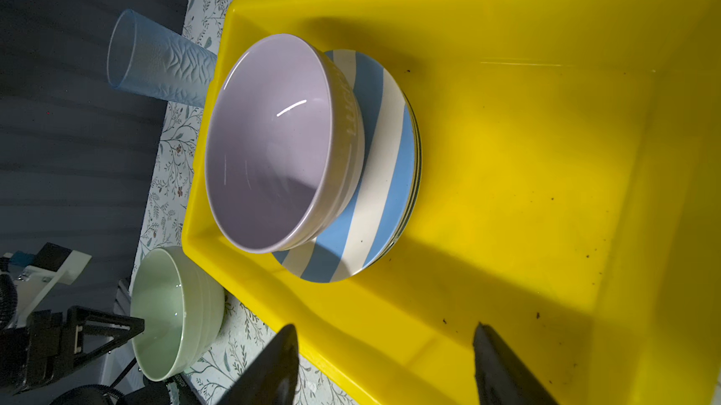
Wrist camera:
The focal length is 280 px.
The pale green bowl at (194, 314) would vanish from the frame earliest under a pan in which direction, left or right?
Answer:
Right
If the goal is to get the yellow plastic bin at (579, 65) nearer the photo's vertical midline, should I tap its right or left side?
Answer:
Right
